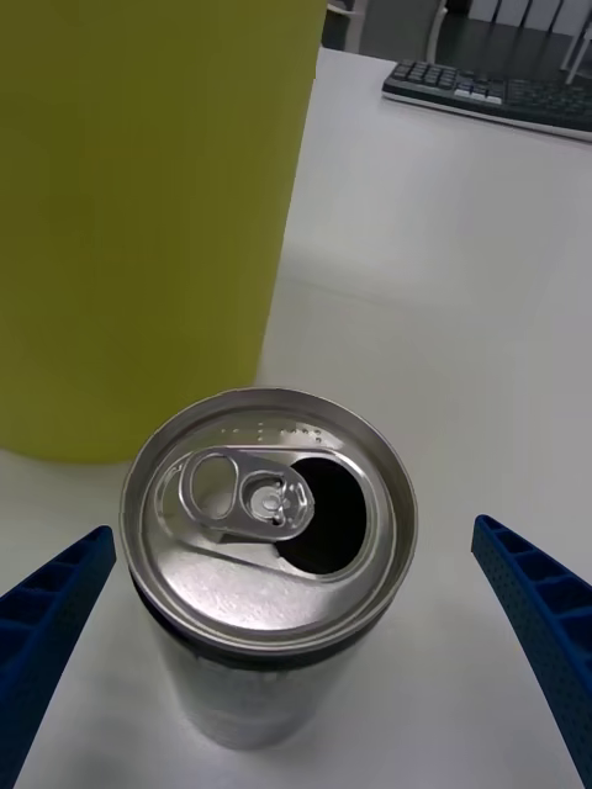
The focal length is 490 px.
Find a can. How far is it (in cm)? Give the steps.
Location: (255, 551)
Edges: (147, 607), (414, 501)
Size in pixels = sqrt((414 - 147)^2 + (607 - 501)^2) = 287 px
Real size: about 5.1 cm
Distance from the camera = focal length * real size / size in pixels = 490 * 5.1 / 287 = 8.7 cm
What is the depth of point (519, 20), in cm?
359.6
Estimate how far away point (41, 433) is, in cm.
19.5
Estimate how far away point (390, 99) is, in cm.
57.4
